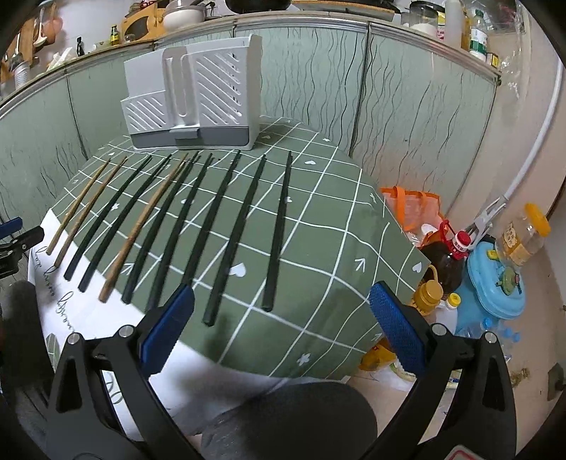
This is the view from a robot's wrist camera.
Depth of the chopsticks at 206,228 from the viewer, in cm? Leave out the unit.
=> 19.8
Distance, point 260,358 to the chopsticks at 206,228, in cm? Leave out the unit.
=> 12.6
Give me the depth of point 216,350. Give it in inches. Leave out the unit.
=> 4.8
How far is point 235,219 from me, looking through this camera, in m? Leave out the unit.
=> 0.210
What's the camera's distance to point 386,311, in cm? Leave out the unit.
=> 9.0
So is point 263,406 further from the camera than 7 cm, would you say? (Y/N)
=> Y
